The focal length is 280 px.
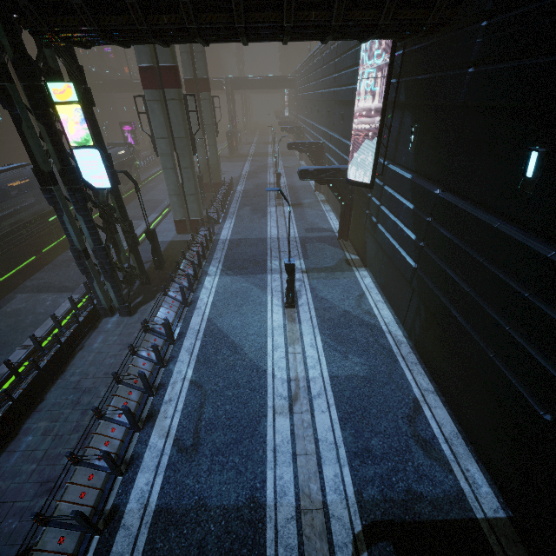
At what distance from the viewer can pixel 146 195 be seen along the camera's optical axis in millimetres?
33781

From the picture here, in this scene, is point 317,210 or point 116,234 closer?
point 116,234

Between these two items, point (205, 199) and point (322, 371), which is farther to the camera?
point (205, 199)

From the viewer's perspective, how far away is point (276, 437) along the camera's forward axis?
27.3 feet

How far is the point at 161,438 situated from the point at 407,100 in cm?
1460

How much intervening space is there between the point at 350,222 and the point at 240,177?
71.9ft

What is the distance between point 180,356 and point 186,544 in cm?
582

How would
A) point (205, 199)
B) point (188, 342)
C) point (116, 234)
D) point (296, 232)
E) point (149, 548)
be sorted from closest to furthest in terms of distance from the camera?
point (149, 548)
point (188, 342)
point (116, 234)
point (296, 232)
point (205, 199)

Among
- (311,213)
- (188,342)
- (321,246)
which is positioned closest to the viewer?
(188,342)

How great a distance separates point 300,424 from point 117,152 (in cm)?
3324

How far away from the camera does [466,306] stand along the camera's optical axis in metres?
7.73

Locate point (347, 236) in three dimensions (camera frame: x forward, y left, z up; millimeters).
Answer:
(19344, -4806, 2871)

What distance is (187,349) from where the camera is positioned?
1134 centimetres

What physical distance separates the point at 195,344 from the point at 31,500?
6.07 meters

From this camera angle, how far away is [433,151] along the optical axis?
9.45 meters

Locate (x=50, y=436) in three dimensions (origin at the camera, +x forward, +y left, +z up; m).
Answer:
(8.48, 6.93, -4.84)

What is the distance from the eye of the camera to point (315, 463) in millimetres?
7695

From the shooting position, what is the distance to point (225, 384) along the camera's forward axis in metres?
9.91

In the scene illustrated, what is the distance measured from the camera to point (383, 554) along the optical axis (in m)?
6.15

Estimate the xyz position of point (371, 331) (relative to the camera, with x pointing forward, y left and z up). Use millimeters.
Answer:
(12008, -4034, -2308)

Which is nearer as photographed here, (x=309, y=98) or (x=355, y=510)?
(x=355, y=510)

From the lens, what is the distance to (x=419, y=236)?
10.5 metres

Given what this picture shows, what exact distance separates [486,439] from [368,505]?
363 cm
